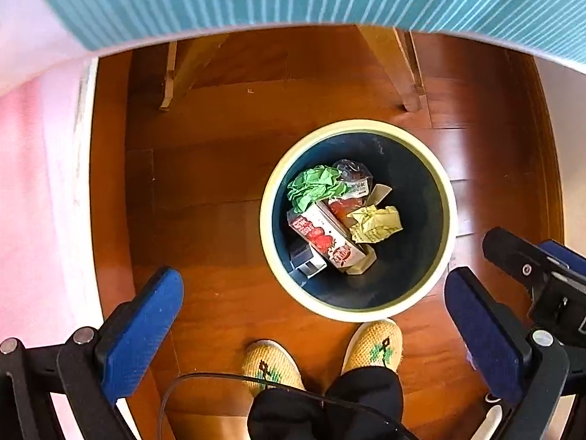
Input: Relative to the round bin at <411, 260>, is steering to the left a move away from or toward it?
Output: away from
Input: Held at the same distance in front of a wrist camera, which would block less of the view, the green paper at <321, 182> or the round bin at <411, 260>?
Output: the green paper
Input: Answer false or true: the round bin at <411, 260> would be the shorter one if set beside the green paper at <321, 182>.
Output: false
